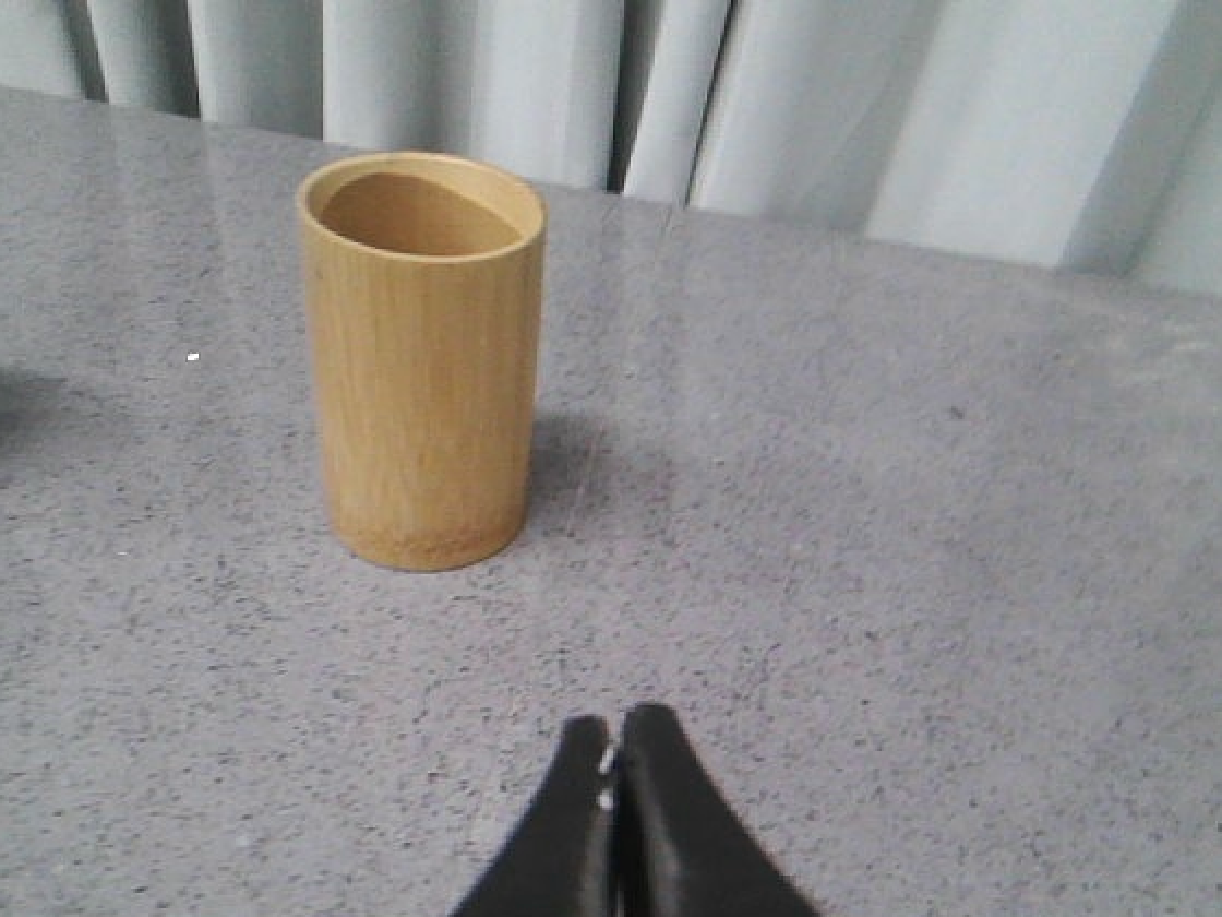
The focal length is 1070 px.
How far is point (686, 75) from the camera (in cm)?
64.1
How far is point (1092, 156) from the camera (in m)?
0.631
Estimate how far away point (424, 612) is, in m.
0.387
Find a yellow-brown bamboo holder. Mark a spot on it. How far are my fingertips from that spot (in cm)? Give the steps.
Where the fingertips would meet: at (640, 793), depth ≈ 11.7 cm
Yellow-brown bamboo holder: at (413, 339), depth ≈ 33.7 cm
Forward = object depth − fingertip depth = 33.7 − 11.7 = 22.0 cm
Right of the fingertips ≈ -6.5 cm
Down from the fingertips ≈ -8.2 cm
Straight-line distance = √(forward² + right² + down²) = √(22.0² + (-6.5)² + (-8.2)²) = 24.4 cm
